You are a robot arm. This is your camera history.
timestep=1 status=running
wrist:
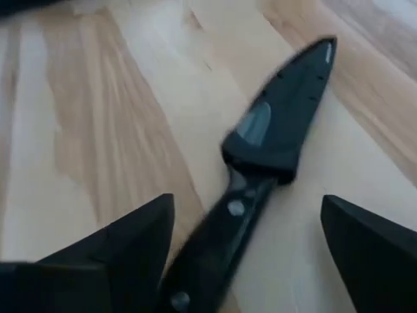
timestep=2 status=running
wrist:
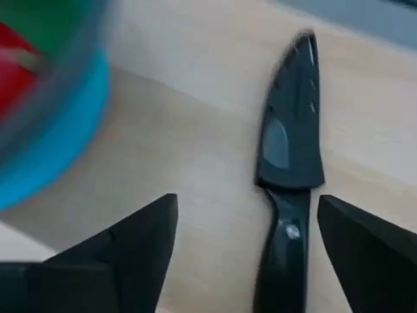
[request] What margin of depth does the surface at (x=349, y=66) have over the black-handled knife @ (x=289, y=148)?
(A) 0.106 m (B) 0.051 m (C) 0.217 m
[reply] (B)
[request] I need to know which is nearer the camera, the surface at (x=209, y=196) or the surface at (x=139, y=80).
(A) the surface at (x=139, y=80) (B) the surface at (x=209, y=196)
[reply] (B)
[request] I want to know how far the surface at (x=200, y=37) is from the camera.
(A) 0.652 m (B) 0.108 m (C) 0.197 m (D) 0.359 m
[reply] (D)
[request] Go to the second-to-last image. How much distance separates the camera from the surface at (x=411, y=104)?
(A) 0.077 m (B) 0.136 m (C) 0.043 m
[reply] (B)
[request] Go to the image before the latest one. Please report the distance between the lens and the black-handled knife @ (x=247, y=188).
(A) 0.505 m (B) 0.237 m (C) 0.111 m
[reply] (C)
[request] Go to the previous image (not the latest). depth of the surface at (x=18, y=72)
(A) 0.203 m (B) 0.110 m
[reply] (A)
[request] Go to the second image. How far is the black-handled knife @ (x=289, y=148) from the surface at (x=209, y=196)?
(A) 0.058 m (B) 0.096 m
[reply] (B)
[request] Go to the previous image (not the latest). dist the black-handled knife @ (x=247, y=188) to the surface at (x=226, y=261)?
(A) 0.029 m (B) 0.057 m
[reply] (A)
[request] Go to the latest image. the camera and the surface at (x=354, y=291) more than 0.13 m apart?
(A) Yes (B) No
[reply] (B)
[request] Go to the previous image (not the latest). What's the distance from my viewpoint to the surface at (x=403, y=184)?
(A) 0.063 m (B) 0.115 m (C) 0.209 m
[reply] (B)
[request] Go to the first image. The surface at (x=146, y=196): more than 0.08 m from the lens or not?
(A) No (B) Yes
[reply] (B)
